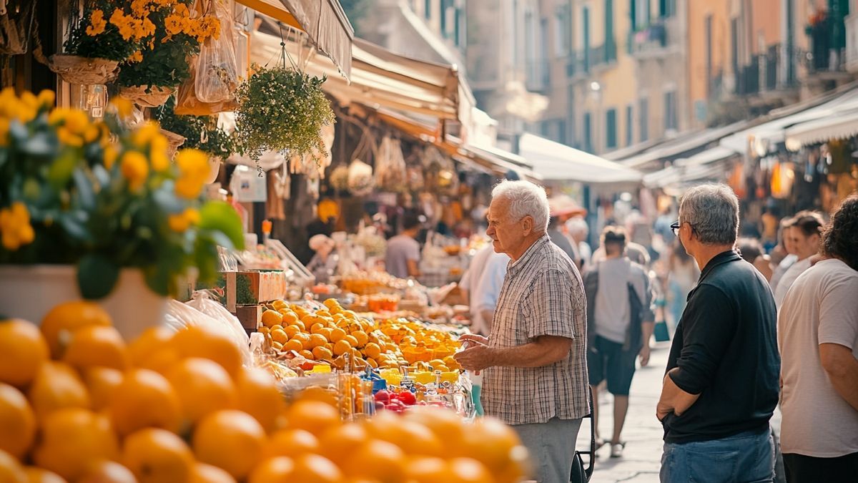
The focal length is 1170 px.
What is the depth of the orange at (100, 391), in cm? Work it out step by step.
Edges: (100, 366), (100, 409)
Real size: about 7.2 cm
Size in the image = 409 - 366 = 43 px
Distance from the camera = focal length * real size / size in the image = 1170 * 7.2 / 43 = 195.9 cm
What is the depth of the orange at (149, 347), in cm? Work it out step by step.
Edges: (130, 363), (168, 329)
Real size: about 9.1 cm
Size in the image = sqrt((168 - 130)^2 + (363 - 329)^2) = 51 px
Distance from the camera = focal length * real size / size in the image = 1170 * 9.1 / 51 = 208.8 cm
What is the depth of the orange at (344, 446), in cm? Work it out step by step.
Edges: (325, 456), (357, 424)
Real size: about 7.9 cm
Size in the image = sqrt((357 - 325)^2 + (456 - 424)^2) = 45 px
Distance from the camera = focal length * real size / size in the image = 1170 * 7.9 / 45 = 205.4 cm
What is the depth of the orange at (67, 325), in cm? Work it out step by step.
Edges: (50, 354), (109, 316)
Real size: about 12.3 cm
Size in the image = sqrt((109 - 50)^2 + (354 - 316)^2) = 70 px
Distance from the camera = focal length * real size / size in the image = 1170 * 12.3 / 70 = 205.6 cm
